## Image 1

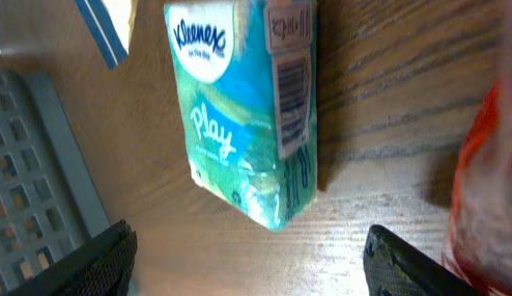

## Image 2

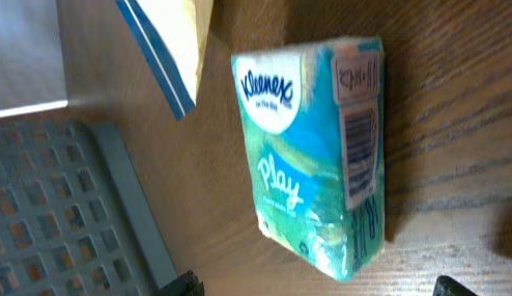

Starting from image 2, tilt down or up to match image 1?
down

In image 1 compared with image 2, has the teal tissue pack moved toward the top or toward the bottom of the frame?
toward the top

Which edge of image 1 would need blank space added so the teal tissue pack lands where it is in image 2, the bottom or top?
top

